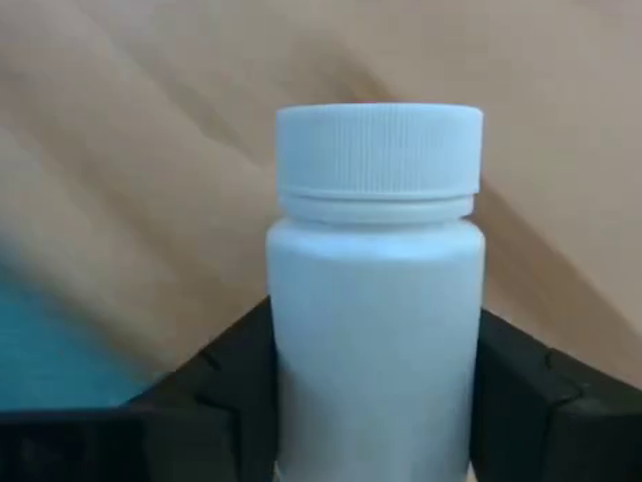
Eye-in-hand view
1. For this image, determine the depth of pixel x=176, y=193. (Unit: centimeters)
13.0 centimeters
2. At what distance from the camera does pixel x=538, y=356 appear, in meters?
0.071 meters
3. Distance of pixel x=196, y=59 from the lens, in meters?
0.123 meters
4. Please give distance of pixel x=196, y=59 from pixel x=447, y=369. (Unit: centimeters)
10.1 centimeters
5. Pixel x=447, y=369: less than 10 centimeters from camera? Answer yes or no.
Yes
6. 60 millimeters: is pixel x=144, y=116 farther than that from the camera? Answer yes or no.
Yes
